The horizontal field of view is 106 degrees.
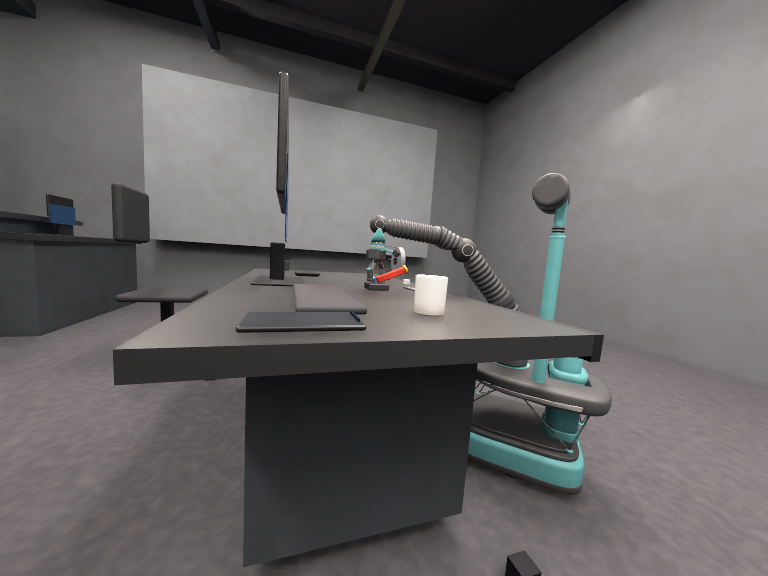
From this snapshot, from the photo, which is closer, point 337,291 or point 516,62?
point 337,291

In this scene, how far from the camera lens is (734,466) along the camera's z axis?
1.38 metres

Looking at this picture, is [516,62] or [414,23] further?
[516,62]

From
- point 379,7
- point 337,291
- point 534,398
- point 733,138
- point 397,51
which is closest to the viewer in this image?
point 337,291

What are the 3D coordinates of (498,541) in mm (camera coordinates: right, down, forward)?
(368, 815, 932)

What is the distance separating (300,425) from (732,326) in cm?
386.6

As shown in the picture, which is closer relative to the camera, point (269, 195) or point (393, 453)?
point (393, 453)

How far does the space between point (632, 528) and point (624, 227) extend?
3577mm

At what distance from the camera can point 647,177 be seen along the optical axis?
328.7 centimetres

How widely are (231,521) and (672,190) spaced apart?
4509mm

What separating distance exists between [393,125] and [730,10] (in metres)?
3.96

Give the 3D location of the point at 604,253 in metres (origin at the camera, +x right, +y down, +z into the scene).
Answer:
(2.825, -0.442, 3.711)

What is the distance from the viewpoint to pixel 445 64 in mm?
4770

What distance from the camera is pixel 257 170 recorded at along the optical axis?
4618 mm

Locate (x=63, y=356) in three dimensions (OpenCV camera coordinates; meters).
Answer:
(-2.340, 0.500, 2.115)

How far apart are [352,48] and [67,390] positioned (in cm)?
555.6

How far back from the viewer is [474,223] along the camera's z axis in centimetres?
634.9

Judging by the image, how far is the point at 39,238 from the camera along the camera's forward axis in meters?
2.40

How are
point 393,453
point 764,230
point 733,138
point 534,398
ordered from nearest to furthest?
1. point 393,453
2. point 534,398
3. point 764,230
4. point 733,138

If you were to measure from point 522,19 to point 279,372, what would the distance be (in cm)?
550.8

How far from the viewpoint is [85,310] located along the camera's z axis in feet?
9.99

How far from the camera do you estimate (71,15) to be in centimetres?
399.0

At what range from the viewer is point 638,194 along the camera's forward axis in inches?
132.55
